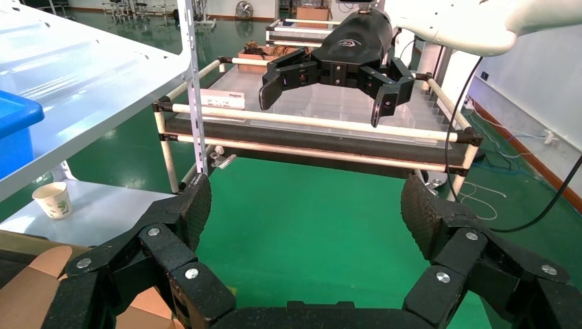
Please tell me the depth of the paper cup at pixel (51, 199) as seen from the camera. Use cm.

76.1 cm.

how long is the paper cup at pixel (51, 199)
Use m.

0.099 m.

